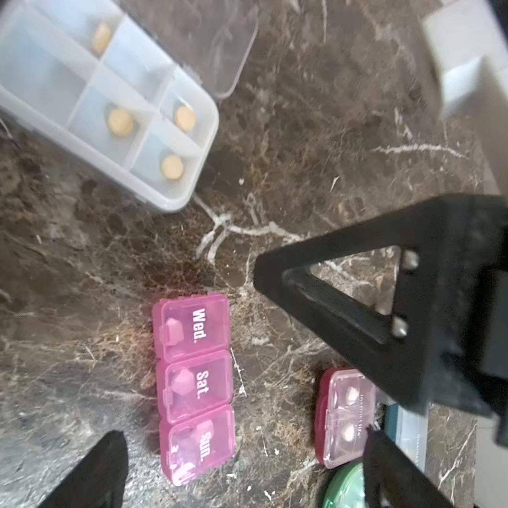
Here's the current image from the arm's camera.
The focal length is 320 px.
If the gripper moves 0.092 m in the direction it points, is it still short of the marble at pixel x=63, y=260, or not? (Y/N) N
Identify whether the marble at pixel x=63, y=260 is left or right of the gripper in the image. left
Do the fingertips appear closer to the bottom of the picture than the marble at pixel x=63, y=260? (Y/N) Y
